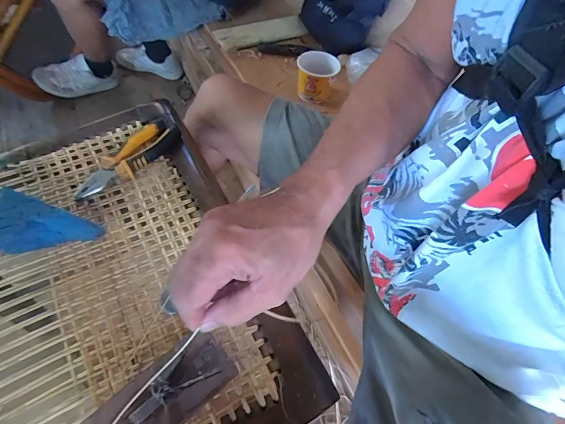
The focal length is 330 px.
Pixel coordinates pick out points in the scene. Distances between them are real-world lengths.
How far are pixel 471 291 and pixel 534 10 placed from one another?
226mm

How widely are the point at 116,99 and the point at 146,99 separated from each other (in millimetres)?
101

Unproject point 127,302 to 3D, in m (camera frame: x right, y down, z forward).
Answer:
(-0.167, 0.097, 0.357)

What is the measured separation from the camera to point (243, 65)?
83.7 centimetres

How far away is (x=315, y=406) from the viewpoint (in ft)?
1.036

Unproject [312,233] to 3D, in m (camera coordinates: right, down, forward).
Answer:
(0.023, 0.017, 0.250)

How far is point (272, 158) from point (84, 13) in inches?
27.44

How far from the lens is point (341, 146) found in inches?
11.19

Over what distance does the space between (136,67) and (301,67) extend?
828mm

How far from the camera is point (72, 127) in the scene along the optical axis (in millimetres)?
1105

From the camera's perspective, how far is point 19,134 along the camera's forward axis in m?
1.010

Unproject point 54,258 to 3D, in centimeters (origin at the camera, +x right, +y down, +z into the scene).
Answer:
(-26.3, 5.3, 38.0)

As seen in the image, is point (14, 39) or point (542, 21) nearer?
point (542, 21)

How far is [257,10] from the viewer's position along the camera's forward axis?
0.967 meters

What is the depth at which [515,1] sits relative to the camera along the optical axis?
17.6 centimetres

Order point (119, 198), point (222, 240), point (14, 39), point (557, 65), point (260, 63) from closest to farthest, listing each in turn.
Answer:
point (557, 65) < point (222, 240) < point (119, 198) < point (260, 63) < point (14, 39)

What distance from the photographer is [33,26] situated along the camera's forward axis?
0.960 meters

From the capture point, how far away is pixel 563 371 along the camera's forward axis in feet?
0.959

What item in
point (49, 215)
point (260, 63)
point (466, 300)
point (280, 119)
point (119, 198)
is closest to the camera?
point (466, 300)

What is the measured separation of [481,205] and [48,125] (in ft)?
4.127

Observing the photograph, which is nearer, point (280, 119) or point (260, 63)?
point (280, 119)

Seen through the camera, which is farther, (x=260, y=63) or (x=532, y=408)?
(x=260, y=63)

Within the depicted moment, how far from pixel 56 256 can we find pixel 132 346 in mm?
146
